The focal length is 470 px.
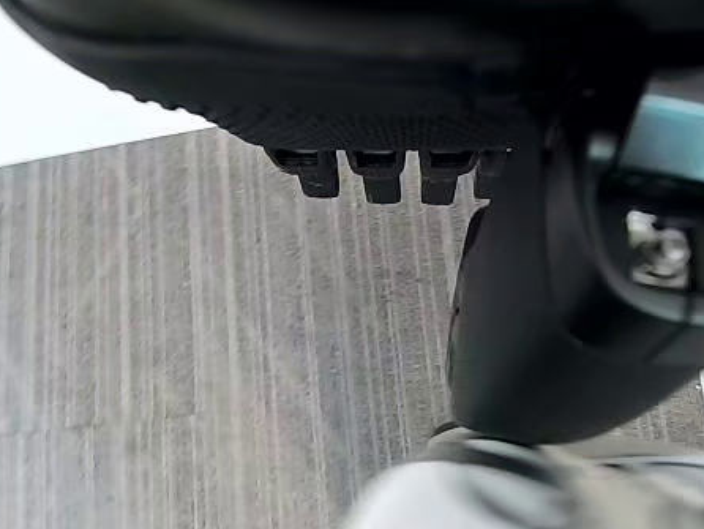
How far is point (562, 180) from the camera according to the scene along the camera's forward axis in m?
0.05

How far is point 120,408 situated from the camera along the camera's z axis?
0.68 metres

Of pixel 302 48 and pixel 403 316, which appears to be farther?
pixel 403 316

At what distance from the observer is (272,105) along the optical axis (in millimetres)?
65

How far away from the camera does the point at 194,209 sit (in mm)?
715

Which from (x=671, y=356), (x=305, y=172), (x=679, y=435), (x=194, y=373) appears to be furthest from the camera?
(x=194, y=373)

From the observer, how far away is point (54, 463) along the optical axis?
0.69 metres

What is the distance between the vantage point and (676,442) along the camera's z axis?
50.1 cm

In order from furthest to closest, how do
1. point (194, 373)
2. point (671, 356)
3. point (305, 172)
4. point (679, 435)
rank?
point (194, 373), point (679, 435), point (305, 172), point (671, 356)

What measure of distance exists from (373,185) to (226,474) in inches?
23.63

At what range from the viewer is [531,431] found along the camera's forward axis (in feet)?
0.27

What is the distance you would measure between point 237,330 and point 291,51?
2.099 feet

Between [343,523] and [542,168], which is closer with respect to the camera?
[542,168]

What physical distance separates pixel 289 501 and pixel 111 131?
60.1cm

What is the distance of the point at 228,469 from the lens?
24.85 inches

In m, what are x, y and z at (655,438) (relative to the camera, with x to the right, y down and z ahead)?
(0.351, 0.200, 0.509)

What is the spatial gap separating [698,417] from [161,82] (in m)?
0.64

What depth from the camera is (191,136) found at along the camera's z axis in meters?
0.74

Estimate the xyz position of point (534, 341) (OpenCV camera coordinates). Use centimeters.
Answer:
(2.4, 1.0, 5.9)

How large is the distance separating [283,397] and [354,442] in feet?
0.36

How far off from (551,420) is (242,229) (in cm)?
64.8

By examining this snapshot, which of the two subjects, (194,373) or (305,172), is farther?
(194,373)

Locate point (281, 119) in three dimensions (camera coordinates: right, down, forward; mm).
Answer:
(-10, -21, 71)
